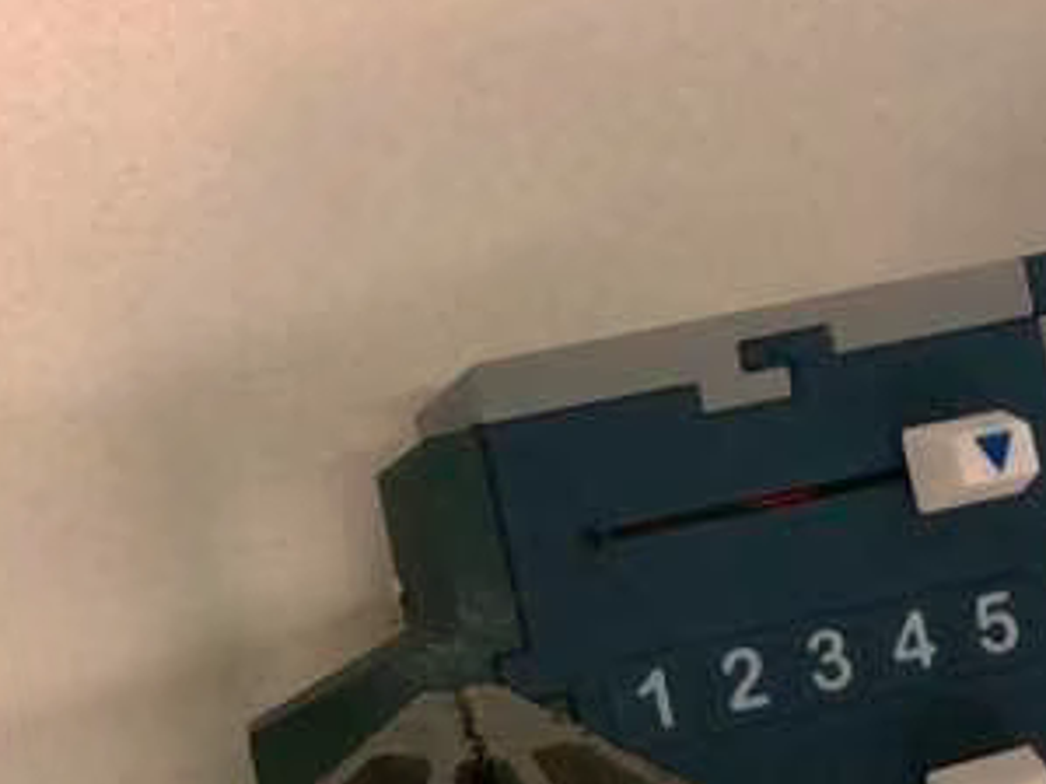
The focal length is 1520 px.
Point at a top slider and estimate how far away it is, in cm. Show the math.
Location: (981, 460)
Edges: (906, 473), (1037, 447)
Apparent size = sqrt((1037 - 906)**2 + (473 - 447)**2) = 134 px
Physical size ~ 2.0 cm
Distance = focal length * physical size / apparent size = 1520 * 2.0 / 134 = 22.7 cm
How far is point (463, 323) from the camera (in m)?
0.340
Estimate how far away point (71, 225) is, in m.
0.333
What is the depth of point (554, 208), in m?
0.344
